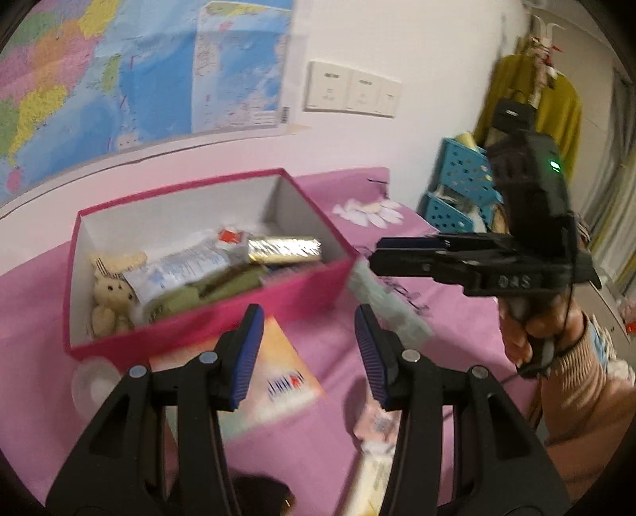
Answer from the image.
In the comparison between the surface at (287, 385) and the surface at (439, 180), the closer to the camera is the surface at (287, 385).
Measured point to point, the surface at (439, 180) and the surface at (348, 44) are sixty-seven centimetres apart.
Going straight from the surface at (352, 231) to the surface at (427, 156) covers forty-seven centimetres.
Of the pair the surface at (328, 448) and the surface at (348, 44), the one farther out is the surface at (348, 44).
From the lens, the surface at (352, 231) is about forty-two centimetres away.
